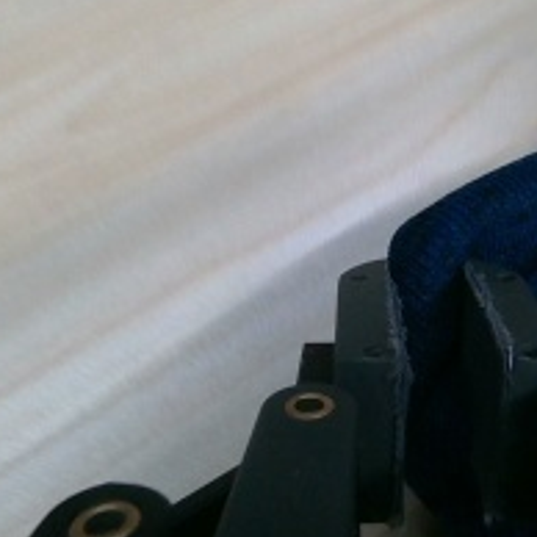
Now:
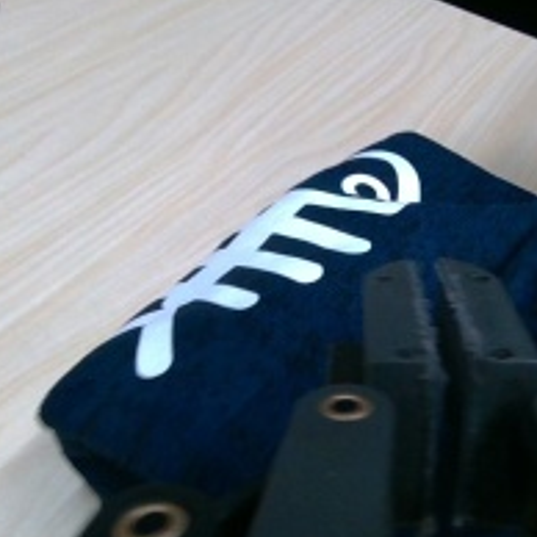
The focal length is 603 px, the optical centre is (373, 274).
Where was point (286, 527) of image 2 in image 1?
on the gripper
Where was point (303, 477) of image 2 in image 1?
on the gripper
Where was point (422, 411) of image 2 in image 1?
on the gripper
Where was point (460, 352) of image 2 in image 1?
on the gripper
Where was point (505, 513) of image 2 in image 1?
on the gripper
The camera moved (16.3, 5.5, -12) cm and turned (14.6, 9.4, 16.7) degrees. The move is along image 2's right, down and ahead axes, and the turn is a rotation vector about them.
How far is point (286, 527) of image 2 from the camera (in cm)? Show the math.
Same point in image 1: it moves with the camera, so can't triangulate
Estimated depth ~ 5.4 cm
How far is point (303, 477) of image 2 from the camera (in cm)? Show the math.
Same point in image 1: it moves with the camera, so can't triangulate
Estimated depth ~ 6.1 cm
